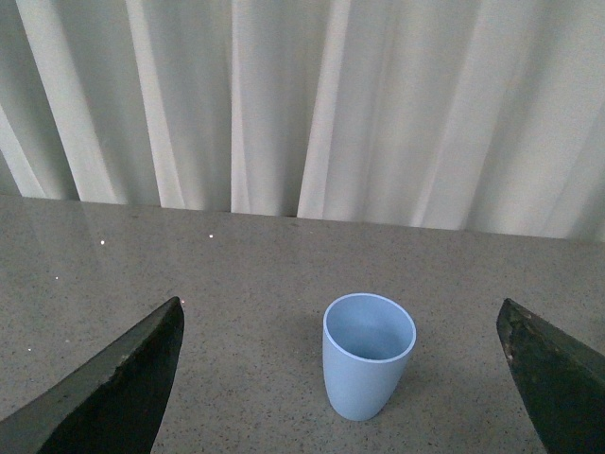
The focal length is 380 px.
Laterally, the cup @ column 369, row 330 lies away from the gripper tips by 0.06 metres to the right.
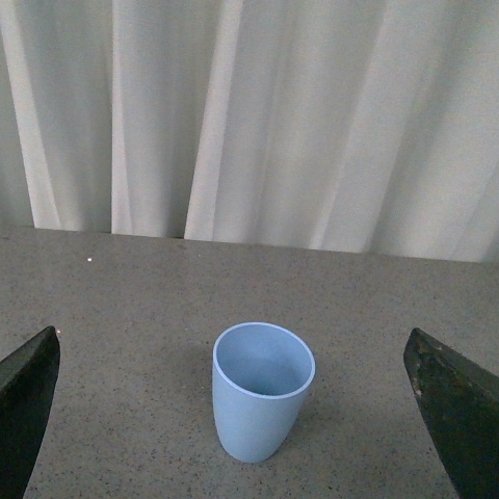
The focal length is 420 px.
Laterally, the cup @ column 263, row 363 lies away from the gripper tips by 0.06 metres to the right.
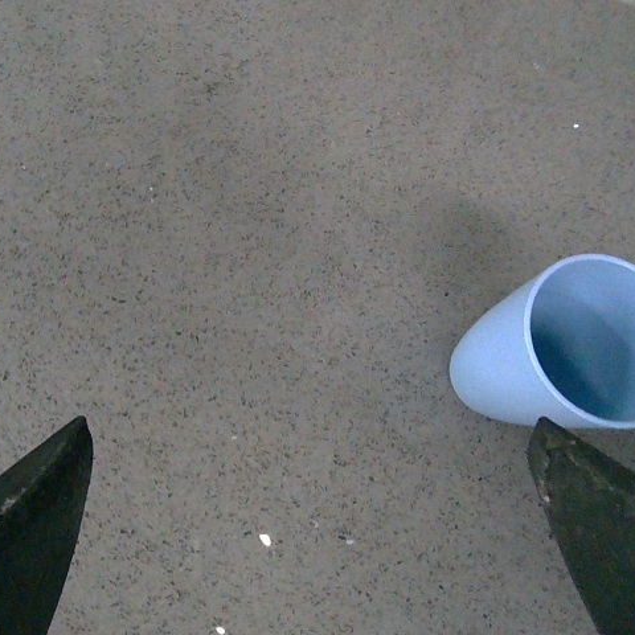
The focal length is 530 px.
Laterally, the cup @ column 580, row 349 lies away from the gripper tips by 0.17 metres to the right.
